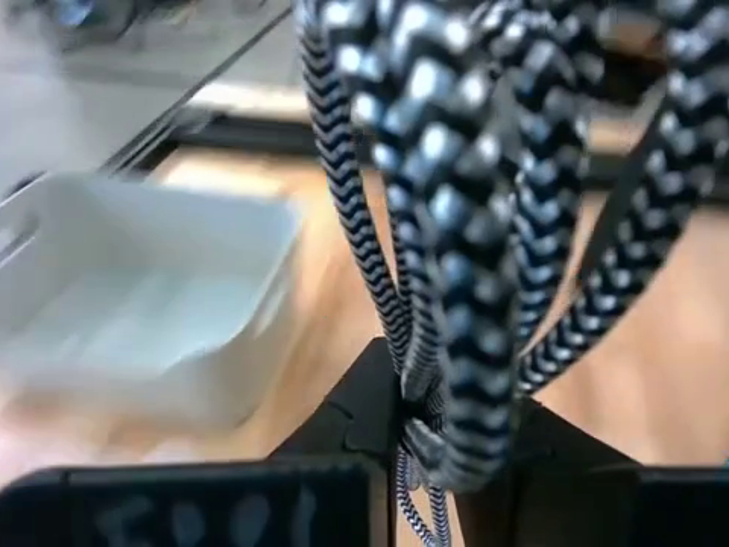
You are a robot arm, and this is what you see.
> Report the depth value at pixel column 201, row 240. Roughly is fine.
14 in.
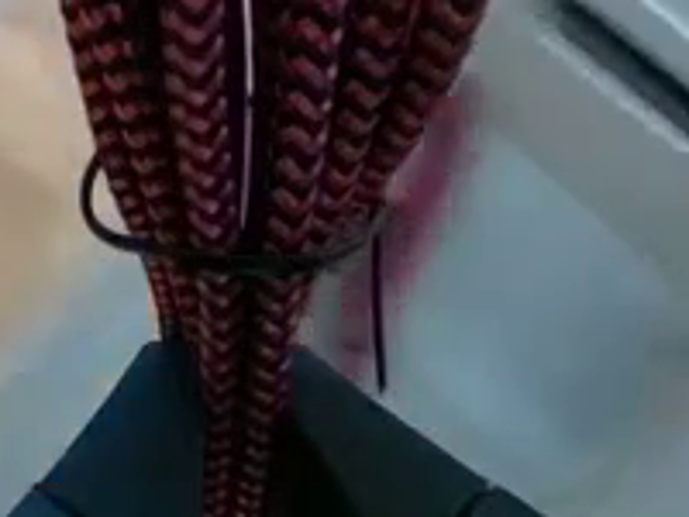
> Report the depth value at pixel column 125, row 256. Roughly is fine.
12 in.
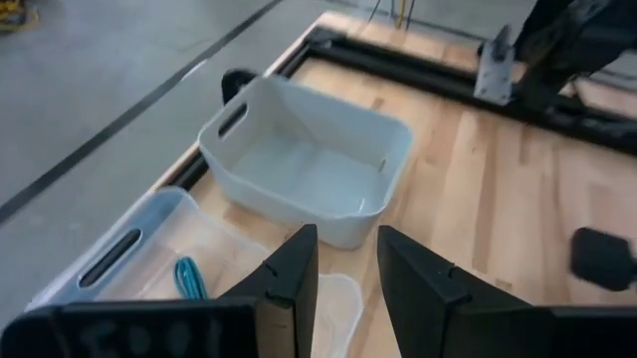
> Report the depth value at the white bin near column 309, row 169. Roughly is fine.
16 in.
